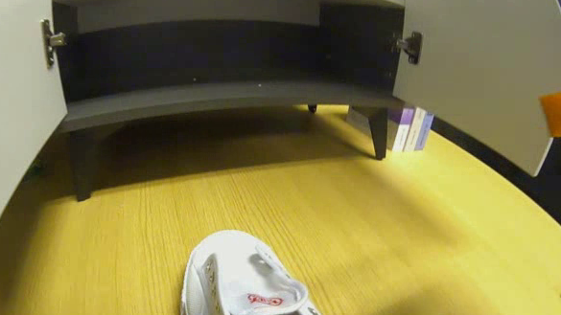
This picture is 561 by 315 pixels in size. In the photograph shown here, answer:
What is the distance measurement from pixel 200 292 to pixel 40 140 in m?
0.194

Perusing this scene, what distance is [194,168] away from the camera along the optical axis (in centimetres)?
41.6

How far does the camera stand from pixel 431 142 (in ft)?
2.068

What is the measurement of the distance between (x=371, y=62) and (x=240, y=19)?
25.5cm

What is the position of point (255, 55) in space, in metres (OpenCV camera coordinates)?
(-0.039, -0.232, 0.576)

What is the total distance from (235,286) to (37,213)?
0.958 ft

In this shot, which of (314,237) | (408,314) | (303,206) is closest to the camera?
(408,314)

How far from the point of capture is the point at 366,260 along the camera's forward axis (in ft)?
0.927

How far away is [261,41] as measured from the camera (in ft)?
1.868

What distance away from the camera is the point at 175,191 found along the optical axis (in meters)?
0.362

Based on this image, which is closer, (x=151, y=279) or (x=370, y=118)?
(x=151, y=279)

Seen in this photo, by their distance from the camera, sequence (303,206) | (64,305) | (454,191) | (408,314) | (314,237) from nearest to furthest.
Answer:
(64,305) → (408,314) → (314,237) → (303,206) → (454,191)

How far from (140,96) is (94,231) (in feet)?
0.612

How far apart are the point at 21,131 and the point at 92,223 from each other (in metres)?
0.173

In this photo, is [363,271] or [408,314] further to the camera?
[363,271]

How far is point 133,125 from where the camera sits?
1.788 feet

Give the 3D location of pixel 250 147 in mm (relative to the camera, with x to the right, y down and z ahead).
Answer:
(-46, -18, 487)

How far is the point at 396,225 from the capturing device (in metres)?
0.342

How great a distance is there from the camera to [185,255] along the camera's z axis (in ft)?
0.871

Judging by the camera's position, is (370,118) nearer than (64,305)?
No

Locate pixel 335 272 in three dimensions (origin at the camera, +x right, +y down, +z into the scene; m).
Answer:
(0.055, 0.118, 0.265)

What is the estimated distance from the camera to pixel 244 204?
35.0 centimetres

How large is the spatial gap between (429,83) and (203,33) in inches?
15.18
